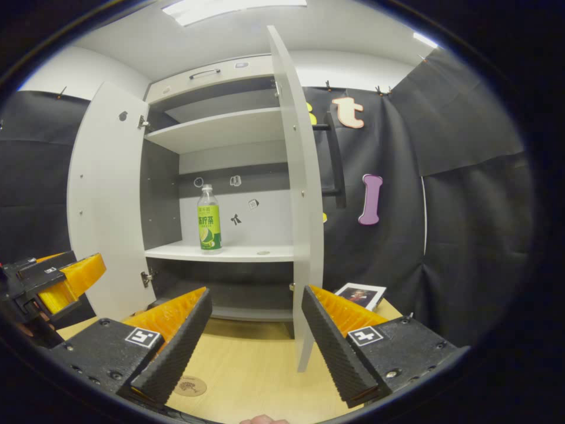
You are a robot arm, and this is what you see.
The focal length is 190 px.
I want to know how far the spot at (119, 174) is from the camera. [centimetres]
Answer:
It's roughly 38 centimetres from the lens.
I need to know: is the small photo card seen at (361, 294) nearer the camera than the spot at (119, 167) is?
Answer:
No
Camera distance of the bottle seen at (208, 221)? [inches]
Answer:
It's about 20 inches away.
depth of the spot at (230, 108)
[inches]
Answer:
Its depth is about 25 inches.
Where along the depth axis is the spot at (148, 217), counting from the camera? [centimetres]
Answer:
I'd estimate 52 centimetres.
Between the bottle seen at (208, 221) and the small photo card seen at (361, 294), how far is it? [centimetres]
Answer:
The distance is about 62 centimetres.
